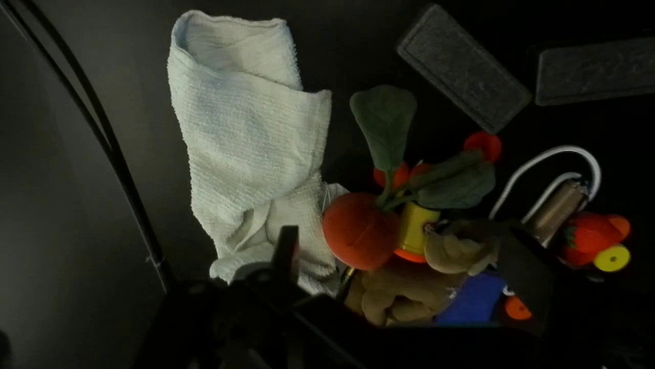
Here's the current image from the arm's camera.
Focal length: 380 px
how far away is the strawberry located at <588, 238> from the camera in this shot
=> Approximately 395mm.
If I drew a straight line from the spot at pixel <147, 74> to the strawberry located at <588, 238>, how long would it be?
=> Approximately 475mm.
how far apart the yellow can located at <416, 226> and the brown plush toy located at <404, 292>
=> Approximately 75mm.
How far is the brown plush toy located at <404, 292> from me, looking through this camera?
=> Approximately 397mm.
